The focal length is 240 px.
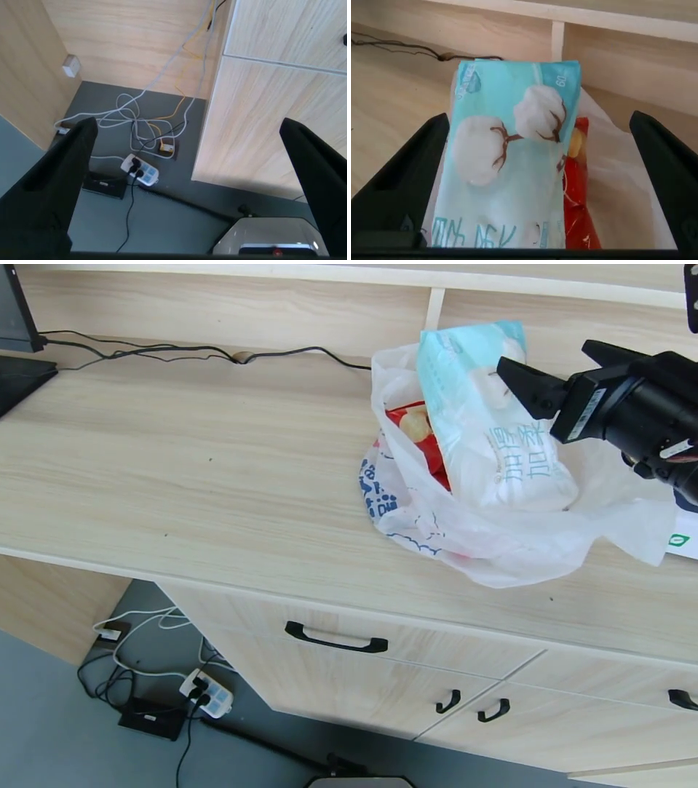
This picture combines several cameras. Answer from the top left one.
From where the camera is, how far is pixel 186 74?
110.1 centimetres

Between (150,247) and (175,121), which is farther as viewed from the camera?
(175,121)

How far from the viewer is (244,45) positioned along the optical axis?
39.0 cm

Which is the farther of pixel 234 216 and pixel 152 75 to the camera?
pixel 152 75

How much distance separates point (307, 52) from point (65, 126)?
107.7 centimetres

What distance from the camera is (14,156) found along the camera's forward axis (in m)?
1.092

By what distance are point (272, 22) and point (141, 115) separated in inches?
35.47

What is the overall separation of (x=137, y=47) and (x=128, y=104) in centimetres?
30.4

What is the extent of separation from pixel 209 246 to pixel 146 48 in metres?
0.841

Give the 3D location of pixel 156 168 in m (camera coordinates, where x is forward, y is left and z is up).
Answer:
(1.082, 0.072, -0.173)

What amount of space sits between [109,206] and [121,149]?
259 millimetres

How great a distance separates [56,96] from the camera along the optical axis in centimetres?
111.1

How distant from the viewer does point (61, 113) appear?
1.159 meters

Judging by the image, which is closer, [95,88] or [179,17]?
[179,17]

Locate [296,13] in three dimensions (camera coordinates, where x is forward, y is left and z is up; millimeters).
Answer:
(330, -169, 160)

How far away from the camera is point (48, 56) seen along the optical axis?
40.06 inches

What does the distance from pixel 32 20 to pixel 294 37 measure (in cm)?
93.6

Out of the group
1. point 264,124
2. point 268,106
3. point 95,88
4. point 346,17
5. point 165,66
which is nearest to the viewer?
point 346,17

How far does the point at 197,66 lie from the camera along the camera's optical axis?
1045 mm

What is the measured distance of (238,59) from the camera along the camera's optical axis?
417 millimetres

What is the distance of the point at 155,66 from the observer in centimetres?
109.0

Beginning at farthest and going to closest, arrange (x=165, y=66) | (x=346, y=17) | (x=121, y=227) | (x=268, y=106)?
1. (x=165, y=66)
2. (x=121, y=227)
3. (x=268, y=106)
4. (x=346, y=17)

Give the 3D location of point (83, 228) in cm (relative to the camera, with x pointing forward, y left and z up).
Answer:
(96.6, 36.0, -39.4)
